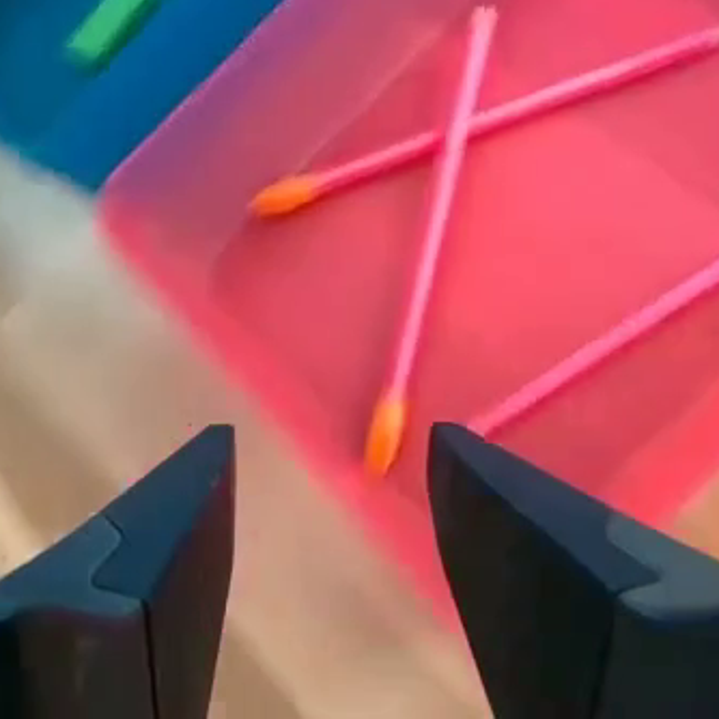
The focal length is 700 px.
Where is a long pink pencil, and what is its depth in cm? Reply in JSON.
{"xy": [392, 410], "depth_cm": 24.9}
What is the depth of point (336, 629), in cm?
23.9
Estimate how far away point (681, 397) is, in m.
0.228
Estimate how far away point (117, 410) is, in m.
0.285
